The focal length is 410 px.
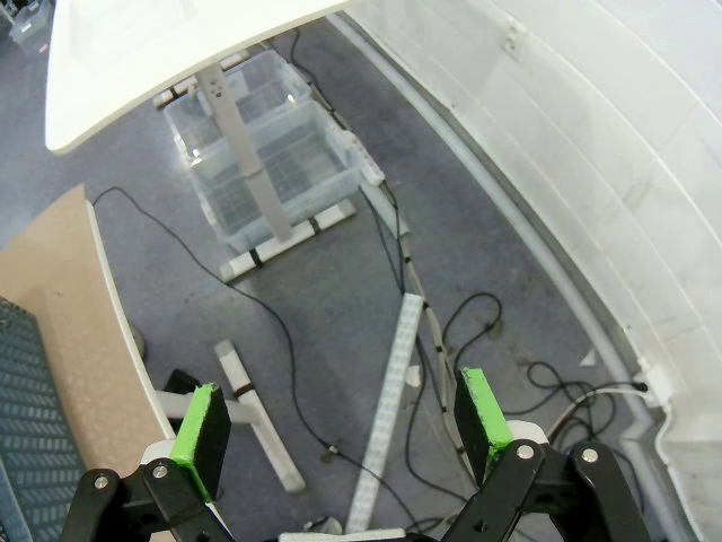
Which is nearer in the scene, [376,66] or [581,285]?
[581,285]

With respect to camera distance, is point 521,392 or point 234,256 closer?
point 521,392

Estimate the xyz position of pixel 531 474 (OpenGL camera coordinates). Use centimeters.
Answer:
(4.0, -4.5, -8.2)

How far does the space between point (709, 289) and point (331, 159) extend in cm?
128.1

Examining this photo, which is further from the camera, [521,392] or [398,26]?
[398,26]

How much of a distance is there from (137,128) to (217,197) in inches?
26.28

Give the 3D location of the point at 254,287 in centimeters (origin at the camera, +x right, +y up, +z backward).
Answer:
(-34.9, -2.1, -133.2)

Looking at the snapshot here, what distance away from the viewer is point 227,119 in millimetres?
769

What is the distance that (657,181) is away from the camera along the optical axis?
2.415 feet

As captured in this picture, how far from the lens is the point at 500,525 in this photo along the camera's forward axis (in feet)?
0.228

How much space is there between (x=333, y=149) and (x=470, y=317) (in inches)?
30.16

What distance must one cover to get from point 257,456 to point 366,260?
28.00 inches

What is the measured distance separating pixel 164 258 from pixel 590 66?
1459mm

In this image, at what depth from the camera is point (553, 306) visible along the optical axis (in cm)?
124.2

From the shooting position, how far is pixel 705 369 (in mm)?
786

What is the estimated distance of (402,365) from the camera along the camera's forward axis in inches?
47.44

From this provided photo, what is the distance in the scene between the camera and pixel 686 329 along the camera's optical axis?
2.697 ft

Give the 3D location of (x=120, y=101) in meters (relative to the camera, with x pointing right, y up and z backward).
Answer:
(-0.362, 0.272, -0.506)

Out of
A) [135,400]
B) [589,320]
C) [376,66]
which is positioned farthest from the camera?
[376,66]

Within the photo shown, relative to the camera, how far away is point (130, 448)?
340 mm

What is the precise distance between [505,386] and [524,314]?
23.9 centimetres

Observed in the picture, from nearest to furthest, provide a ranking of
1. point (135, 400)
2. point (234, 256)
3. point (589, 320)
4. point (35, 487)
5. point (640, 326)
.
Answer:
1. point (35, 487)
2. point (135, 400)
3. point (640, 326)
4. point (589, 320)
5. point (234, 256)

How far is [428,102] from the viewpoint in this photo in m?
1.503
